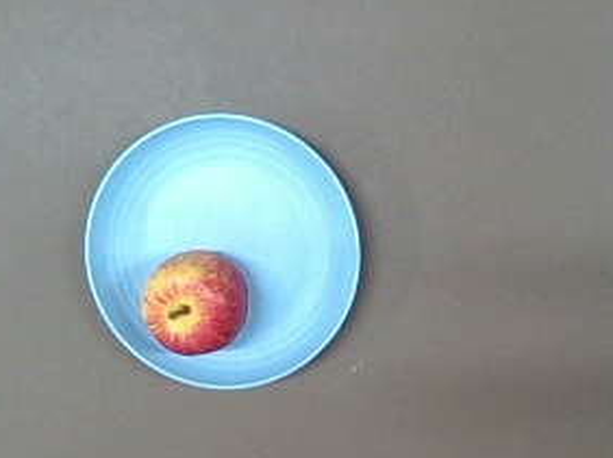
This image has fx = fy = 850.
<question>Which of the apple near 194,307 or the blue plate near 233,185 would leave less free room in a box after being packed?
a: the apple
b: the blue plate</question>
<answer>b</answer>
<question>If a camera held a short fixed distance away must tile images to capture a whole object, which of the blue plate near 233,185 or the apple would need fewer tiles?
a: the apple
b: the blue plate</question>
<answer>a</answer>
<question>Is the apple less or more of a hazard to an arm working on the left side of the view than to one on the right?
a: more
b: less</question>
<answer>a</answer>
